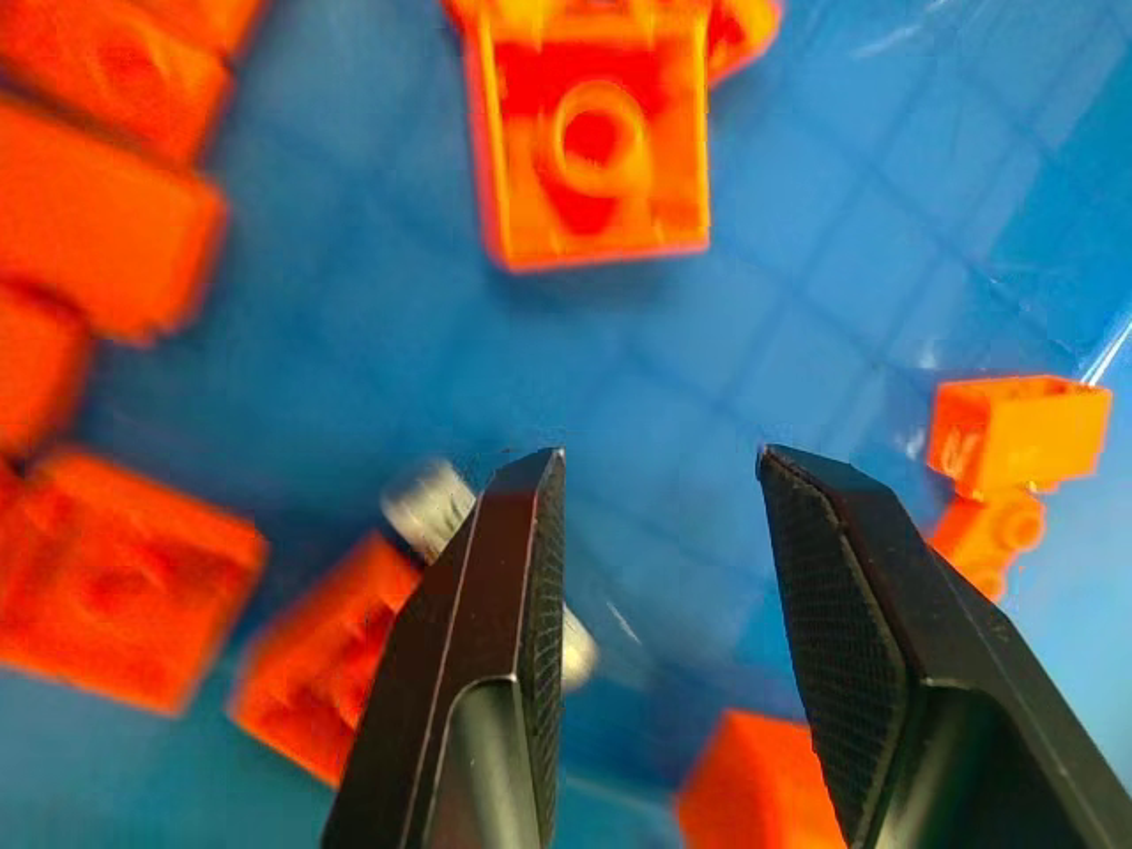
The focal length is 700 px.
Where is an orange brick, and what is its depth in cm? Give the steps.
Position in the image: (108, 230)
Edge pixels: (58, 298), (121, 148)
Apparent size = sqrt((121 - 58)^2 + (298 - 148)^2) = 163 px
Real size ≈ 2.1 cm
Distance from the camera = focal length * real size / apparent size = 700 * 2.1 / 163 = 9.0 cm
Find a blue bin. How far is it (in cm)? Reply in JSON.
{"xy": [922, 172], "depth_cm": 13.7}
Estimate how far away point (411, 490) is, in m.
0.118
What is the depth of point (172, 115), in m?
0.087
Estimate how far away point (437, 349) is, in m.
0.115
